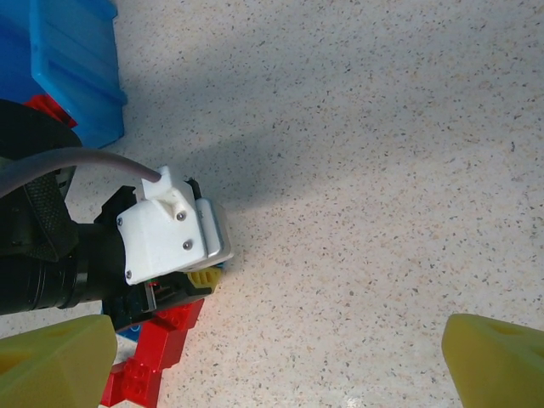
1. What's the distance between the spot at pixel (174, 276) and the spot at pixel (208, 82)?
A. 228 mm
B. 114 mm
A.
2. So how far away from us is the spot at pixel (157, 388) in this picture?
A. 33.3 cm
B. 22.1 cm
A.
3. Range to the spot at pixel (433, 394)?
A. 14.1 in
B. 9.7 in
B.
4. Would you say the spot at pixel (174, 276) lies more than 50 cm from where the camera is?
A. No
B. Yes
A.
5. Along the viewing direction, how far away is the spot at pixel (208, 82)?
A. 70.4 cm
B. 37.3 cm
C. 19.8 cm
B.
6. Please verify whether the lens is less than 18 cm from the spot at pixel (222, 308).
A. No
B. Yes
A.
